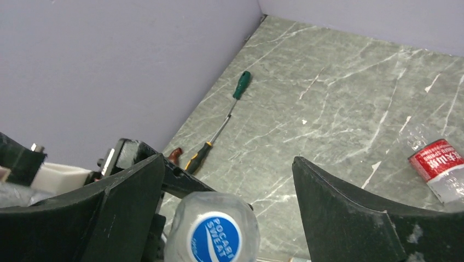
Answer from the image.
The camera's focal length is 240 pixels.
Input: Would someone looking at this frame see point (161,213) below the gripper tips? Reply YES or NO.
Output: YES.
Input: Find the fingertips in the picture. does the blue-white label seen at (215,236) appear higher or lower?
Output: Lower.
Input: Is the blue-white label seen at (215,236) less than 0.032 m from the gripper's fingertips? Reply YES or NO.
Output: NO.
